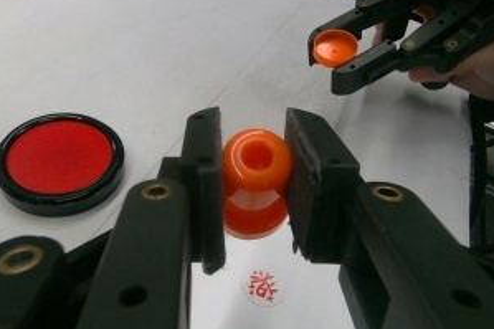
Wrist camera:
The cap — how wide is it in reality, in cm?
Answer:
2.7 centimeters
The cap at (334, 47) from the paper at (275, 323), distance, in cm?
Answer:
16.6 centimeters
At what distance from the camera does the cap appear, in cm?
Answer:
22.4 centimeters
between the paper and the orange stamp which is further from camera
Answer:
The paper
